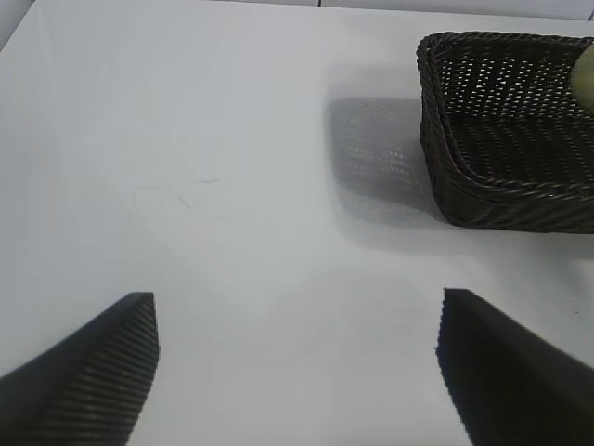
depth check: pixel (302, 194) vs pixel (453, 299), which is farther The more distant is pixel (302, 194).
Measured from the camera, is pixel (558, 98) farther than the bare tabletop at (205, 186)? Yes.
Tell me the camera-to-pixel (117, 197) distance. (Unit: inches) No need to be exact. The depth is 16 in.
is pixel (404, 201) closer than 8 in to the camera No.
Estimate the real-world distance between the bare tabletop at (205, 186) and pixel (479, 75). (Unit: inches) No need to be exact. It's about 12 in.
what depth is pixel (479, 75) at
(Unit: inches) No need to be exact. Depth: 19 in.
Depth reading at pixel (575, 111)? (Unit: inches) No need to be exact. Approximately 20 in.
